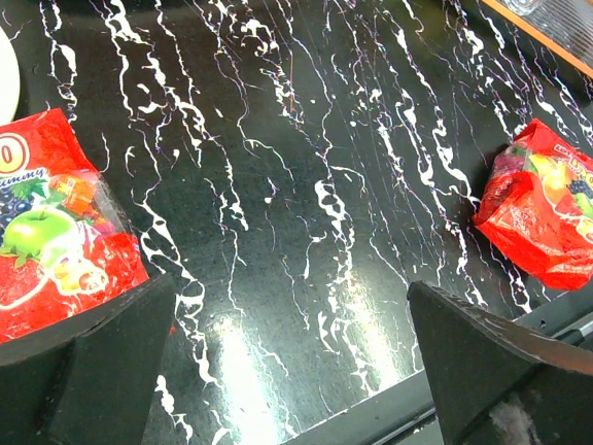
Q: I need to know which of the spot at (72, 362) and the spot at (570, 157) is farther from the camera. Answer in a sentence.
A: I'd go with the spot at (570, 157).
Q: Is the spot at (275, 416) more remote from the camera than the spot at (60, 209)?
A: Yes
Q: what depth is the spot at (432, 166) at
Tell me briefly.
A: Estimated at 45.3 centimeters.
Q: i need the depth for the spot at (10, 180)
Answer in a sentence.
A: Its depth is about 24.0 centimeters.
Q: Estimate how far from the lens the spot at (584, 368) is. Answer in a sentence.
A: It's 7.2 centimeters away.
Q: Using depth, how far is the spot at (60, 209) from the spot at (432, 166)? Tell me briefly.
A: 36.9 centimeters or so.
